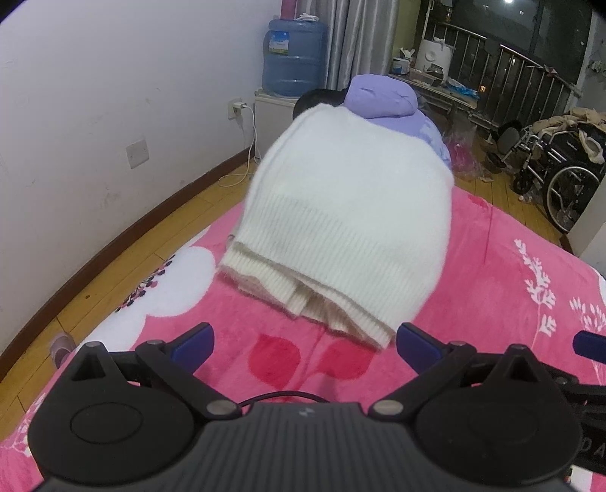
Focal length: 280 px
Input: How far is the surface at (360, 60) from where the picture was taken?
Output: 111.4 centimetres
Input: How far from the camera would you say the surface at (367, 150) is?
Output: 33.4 centimetres
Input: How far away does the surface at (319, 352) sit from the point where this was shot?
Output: 27.1 centimetres
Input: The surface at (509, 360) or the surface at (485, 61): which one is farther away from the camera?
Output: the surface at (485, 61)
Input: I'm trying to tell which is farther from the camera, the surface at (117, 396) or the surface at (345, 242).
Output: the surface at (345, 242)
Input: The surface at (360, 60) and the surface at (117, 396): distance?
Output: 151.1 centimetres
